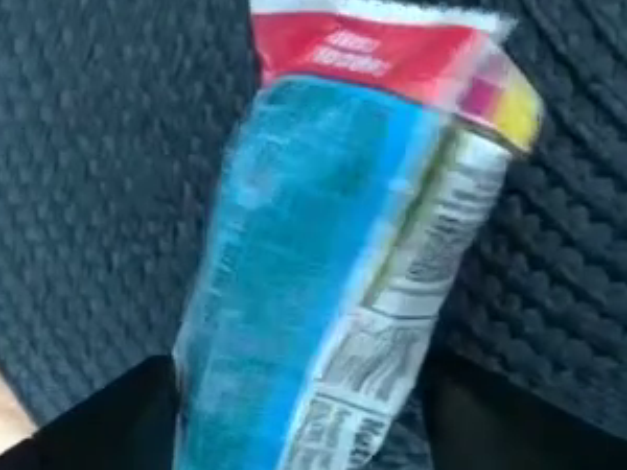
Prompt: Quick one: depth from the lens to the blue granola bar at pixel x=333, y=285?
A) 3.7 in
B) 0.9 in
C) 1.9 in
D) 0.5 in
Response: A

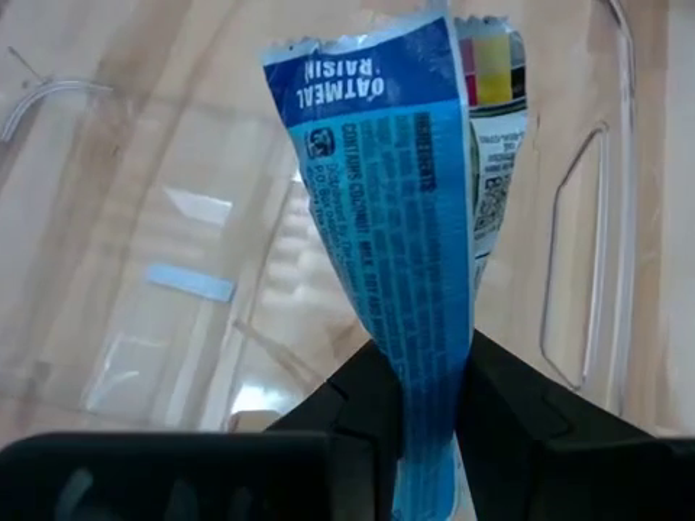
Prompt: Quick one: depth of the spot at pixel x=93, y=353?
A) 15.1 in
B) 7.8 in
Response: B

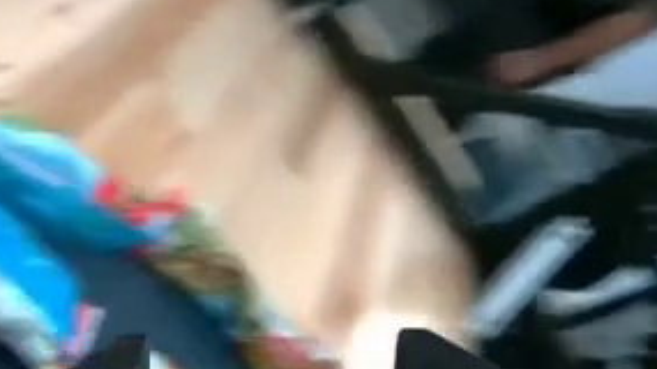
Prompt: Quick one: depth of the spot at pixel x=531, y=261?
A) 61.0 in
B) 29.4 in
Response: B

